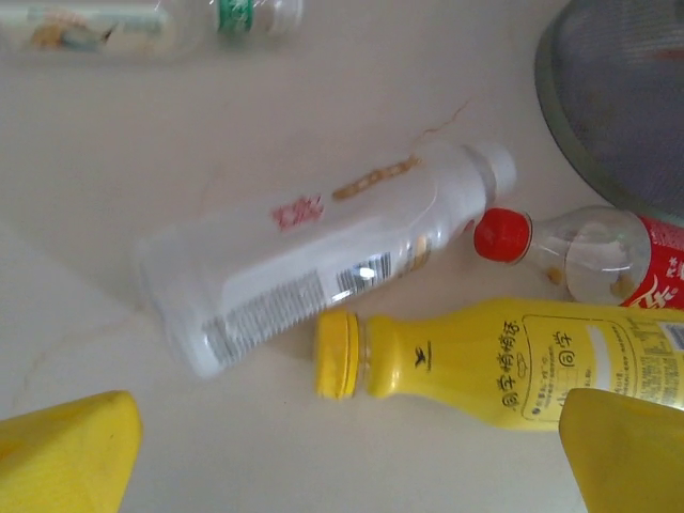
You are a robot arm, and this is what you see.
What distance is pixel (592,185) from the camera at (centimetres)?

about 31.0cm

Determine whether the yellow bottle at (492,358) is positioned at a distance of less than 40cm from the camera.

yes

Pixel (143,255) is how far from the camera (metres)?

about 0.160m

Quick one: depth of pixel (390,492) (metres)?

about 0.219m

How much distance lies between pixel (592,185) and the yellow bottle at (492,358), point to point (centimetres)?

about 19.4cm

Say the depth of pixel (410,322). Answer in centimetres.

about 21.0cm

